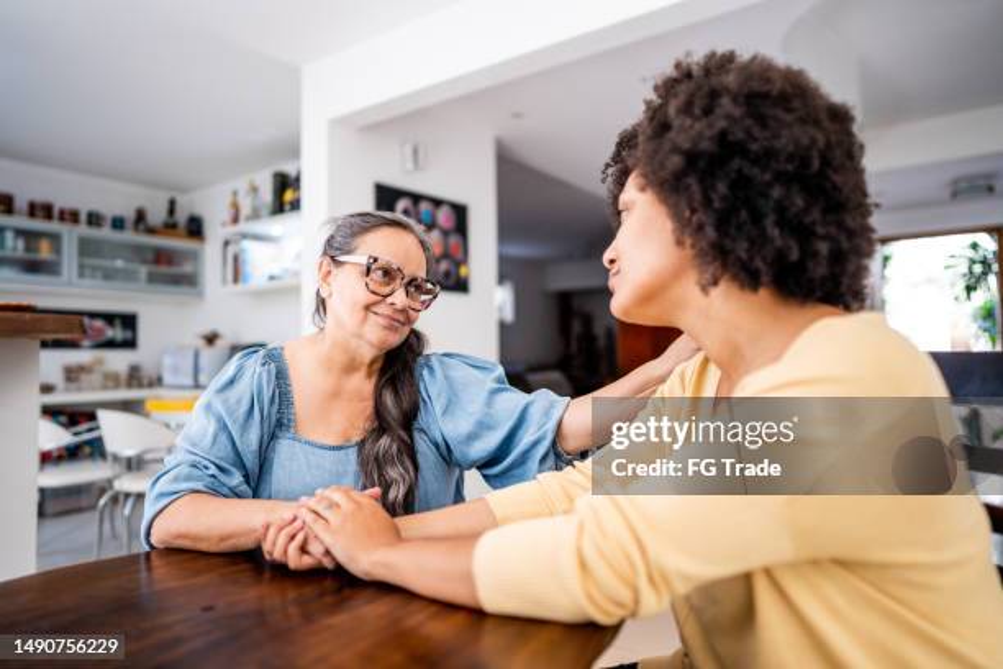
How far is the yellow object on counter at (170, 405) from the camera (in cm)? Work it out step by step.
Endpoints: (143, 404), (195, 402)
Actual span ≈ 34.9 cm
Apparent span = √((195 - 143)² + (404 - 402)²) = 52 px
Focal length ≈ 610 px
Depth = focal length × actual span / apparent span = 610 × 34.9 / 52 = 409.4 cm
